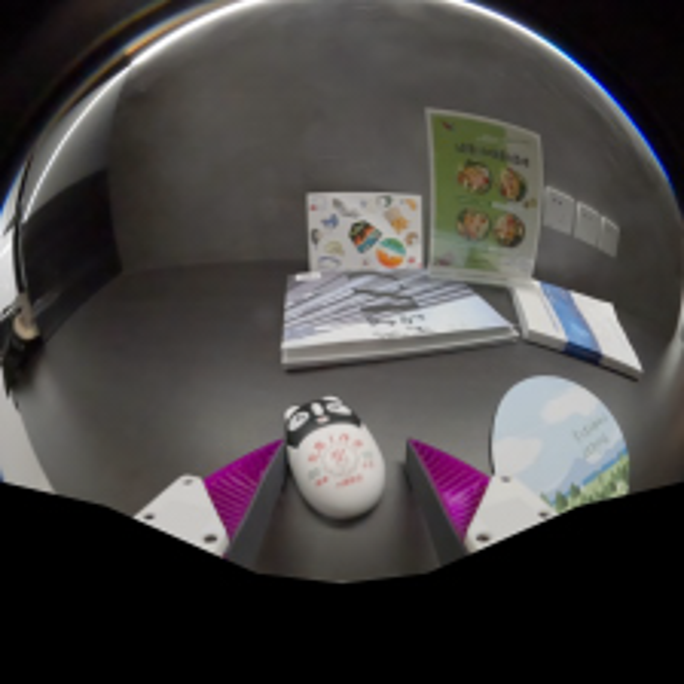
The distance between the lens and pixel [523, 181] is 12 in.
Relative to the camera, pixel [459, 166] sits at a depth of 13 in.
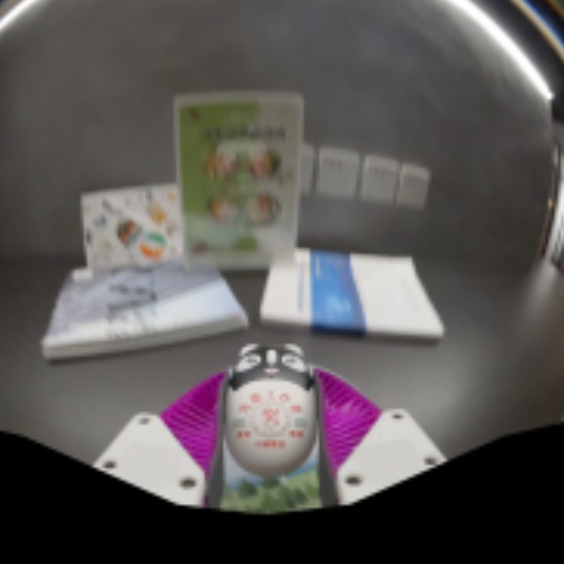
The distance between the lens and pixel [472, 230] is 26 in.
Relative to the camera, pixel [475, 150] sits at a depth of 21 in.
